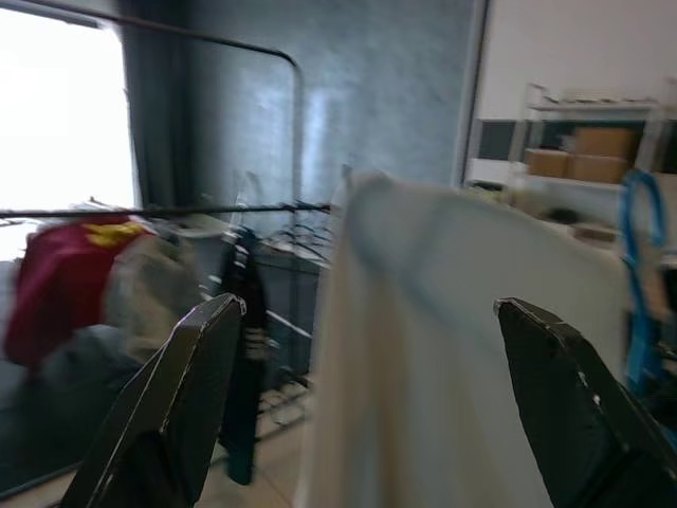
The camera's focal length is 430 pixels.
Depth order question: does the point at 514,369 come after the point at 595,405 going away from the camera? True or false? True
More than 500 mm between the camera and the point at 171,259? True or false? True
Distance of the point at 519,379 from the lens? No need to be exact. 96 mm or so.
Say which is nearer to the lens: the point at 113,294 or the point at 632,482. The point at 632,482, it seems.
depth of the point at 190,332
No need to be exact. Its depth is about 82 mm.
